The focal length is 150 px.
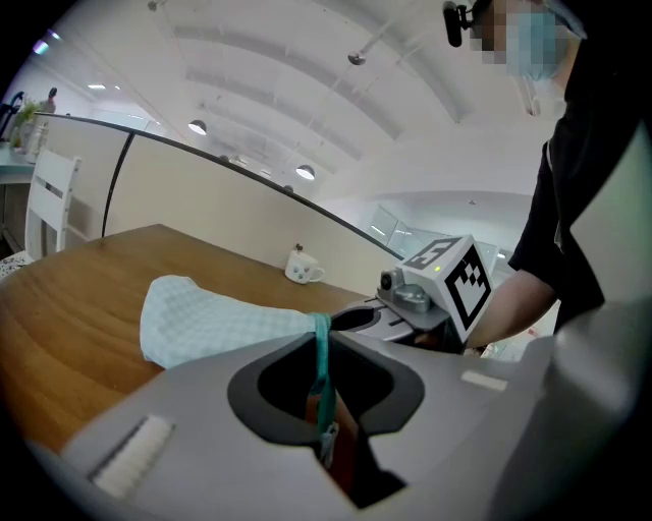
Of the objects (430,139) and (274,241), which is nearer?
(274,241)

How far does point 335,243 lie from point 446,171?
2514 millimetres

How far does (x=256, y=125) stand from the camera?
3.441 metres

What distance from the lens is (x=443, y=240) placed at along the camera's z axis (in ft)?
0.445

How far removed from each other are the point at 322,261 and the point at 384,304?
0.474 meters

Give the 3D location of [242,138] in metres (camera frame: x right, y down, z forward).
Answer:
(-2.603, -3.869, 3.881)

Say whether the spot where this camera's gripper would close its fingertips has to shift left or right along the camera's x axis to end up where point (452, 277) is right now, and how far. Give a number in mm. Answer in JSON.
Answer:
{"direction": "right", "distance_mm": 87}

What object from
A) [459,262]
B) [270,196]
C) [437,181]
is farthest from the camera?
[437,181]

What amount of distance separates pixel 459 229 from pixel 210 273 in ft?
14.803

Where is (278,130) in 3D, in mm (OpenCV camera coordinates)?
(-1294, -3683, 3578)

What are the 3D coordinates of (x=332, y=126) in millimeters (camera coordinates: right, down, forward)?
(225, -3288, 3132)

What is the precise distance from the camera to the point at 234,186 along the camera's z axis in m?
0.431

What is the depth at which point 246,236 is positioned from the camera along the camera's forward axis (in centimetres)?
48.4

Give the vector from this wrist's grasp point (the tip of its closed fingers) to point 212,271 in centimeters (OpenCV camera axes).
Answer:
(-26.3, -2.3, 19.8)

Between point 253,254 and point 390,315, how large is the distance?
0.493 meters

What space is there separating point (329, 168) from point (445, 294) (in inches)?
211.16

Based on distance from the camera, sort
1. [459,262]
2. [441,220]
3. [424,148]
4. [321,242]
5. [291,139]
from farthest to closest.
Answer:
[291,139] > [441,220] > [424,148] > [321,242] > [459,262]

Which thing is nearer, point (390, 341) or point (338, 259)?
point (390, 341)

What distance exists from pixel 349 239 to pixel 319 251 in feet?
0.478

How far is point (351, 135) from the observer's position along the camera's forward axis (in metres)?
3.242

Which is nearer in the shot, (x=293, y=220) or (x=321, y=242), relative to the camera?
(x=293, y=220)

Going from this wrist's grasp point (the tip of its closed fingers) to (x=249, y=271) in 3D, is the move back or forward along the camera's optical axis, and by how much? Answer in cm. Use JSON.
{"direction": "forward", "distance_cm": 29.6}

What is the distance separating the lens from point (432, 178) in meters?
2.000

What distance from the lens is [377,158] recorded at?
3327 millimetres

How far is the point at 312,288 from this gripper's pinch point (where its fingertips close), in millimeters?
413

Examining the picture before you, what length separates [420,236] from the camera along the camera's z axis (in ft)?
13.323

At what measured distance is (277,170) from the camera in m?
4.586
